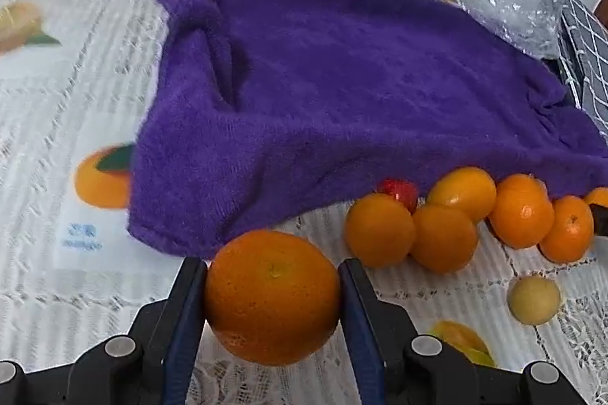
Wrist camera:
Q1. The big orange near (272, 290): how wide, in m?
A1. 0.037 m

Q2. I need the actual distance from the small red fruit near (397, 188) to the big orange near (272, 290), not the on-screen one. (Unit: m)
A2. 0.110 m

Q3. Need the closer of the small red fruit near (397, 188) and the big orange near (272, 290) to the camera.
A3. the big orange

